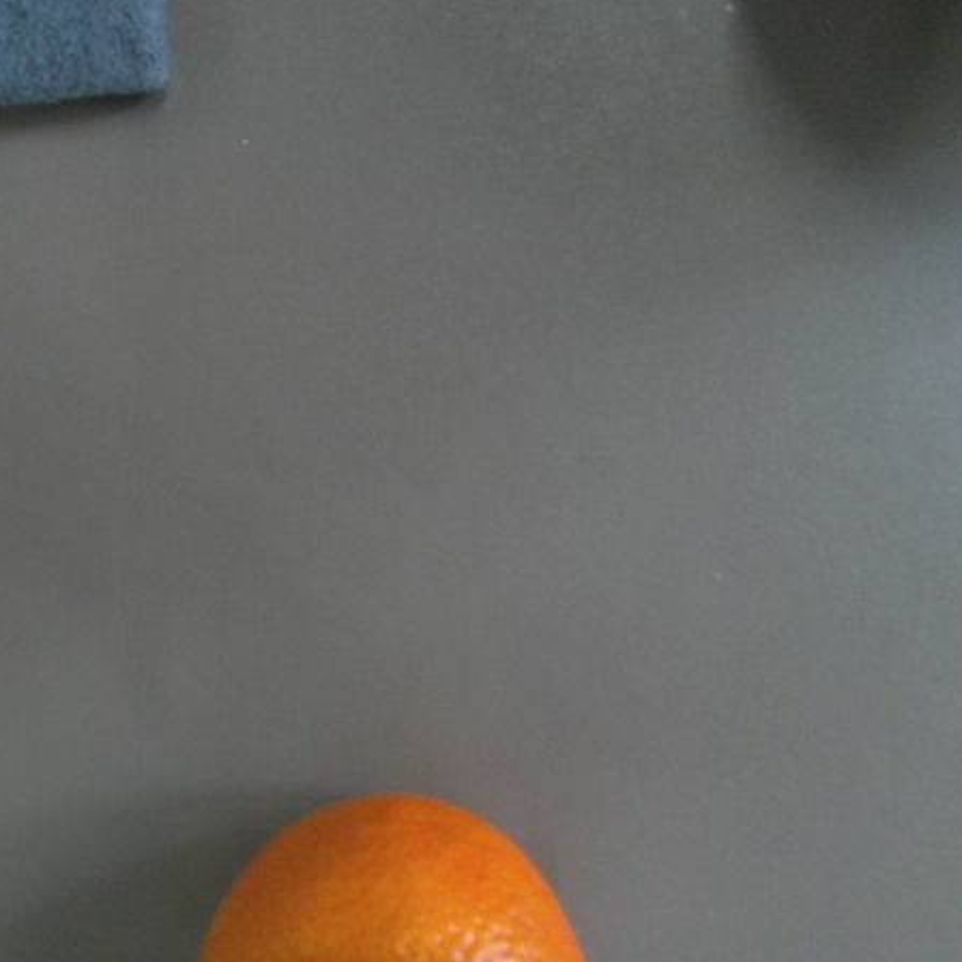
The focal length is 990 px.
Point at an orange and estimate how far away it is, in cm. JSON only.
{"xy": [381, 879], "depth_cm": 17.0}
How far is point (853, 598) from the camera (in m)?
0.204
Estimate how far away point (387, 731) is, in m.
0.211
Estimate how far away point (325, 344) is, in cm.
21.3
